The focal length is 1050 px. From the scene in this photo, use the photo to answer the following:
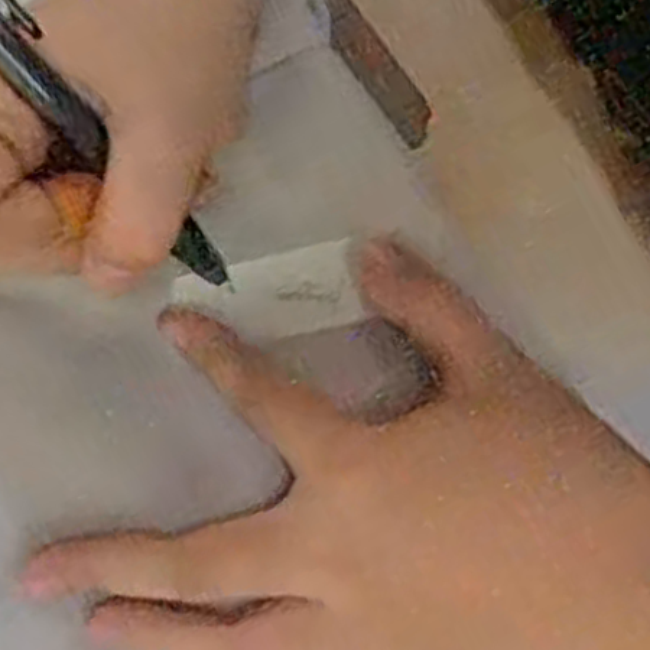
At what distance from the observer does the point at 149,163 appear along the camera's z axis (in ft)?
0.81

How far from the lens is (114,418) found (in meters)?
0.29

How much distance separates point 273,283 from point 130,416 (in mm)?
55

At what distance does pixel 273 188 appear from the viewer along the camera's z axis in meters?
0.31

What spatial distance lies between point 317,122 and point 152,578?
13.9cm

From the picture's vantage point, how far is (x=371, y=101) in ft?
1.04

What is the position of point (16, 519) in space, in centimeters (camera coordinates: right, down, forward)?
(-8.1, 5.1, 27.6)

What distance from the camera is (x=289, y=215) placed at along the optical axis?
309mm

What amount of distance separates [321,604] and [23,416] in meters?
0.09

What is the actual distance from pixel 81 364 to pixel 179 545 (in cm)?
5.7

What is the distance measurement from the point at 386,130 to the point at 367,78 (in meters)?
0.02

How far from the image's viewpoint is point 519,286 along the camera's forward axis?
1.034ft

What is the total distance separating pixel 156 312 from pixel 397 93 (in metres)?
0.10

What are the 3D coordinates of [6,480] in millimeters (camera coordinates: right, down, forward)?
(-85, 41, 278)

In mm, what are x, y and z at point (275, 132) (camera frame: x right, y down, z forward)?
(-15, -57, 309)

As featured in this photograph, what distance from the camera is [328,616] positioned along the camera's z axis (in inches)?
10.45

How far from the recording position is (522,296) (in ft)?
1.03

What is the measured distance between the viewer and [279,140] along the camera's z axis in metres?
0.31
